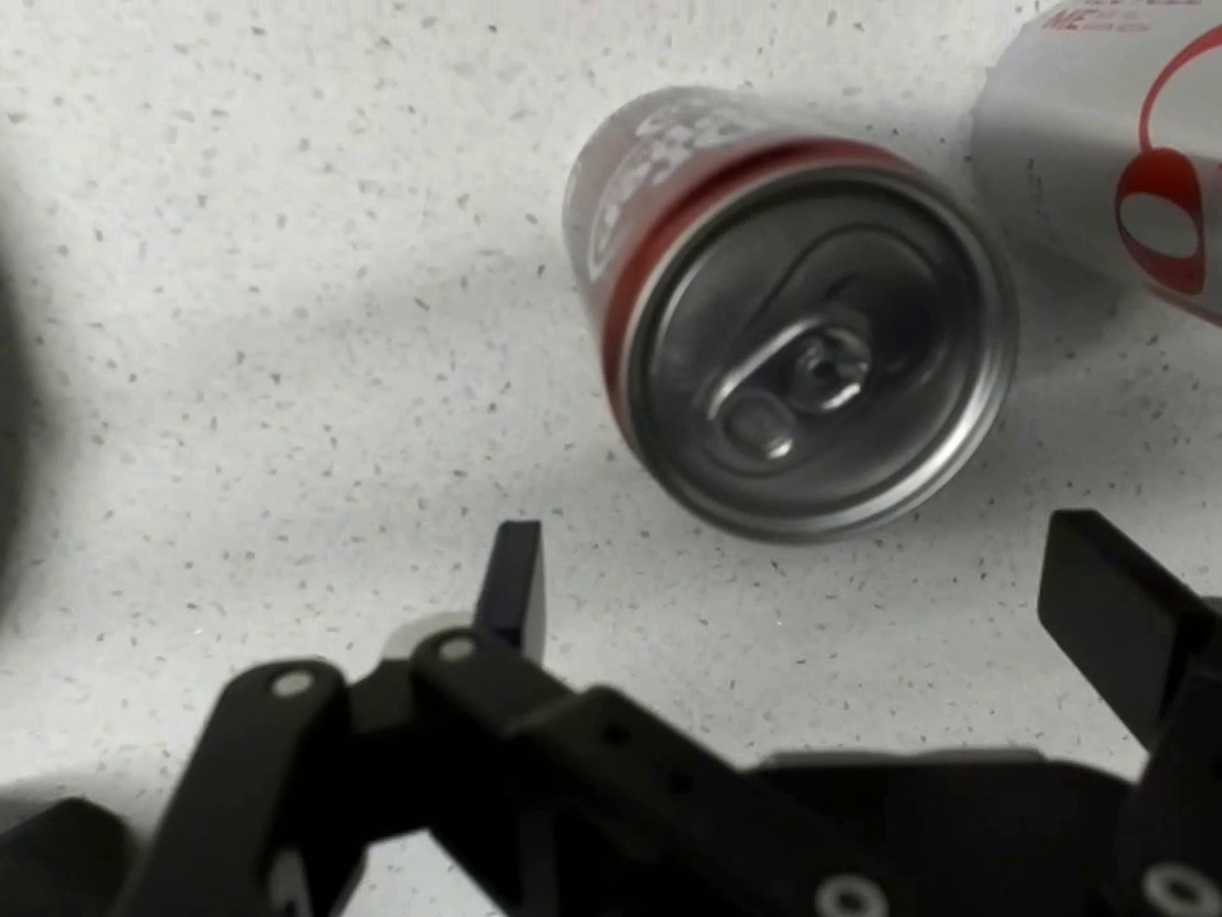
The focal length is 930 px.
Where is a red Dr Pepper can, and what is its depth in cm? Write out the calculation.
Location: (794, 282)
Edges: (695, 512), (847, 137)
Size in pixels = √((847 - 695)² + (512 - 137)²) = 405 px
Actual size ≈ 5.4 cm
Distance = focal length · actual size / size in pixels = 930 · 5.4 / 405 = 12.4 cm
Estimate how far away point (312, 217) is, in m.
0.207
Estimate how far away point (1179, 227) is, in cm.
15.0
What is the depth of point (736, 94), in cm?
20.7
